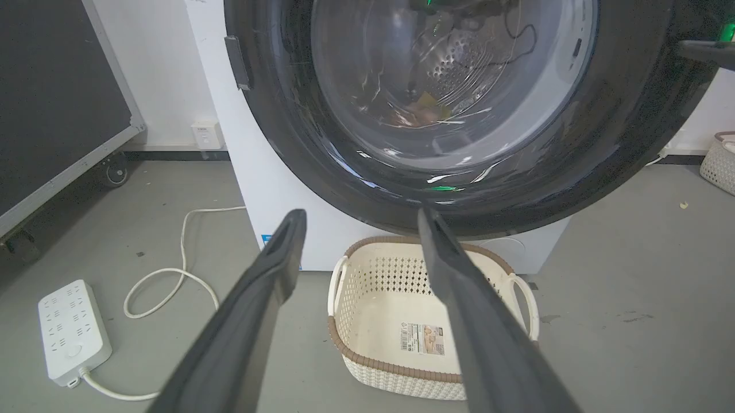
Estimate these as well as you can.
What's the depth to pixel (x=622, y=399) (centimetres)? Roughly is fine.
45
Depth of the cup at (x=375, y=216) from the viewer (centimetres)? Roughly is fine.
not in frame
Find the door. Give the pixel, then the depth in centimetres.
(x=367, y=182), 44 cm
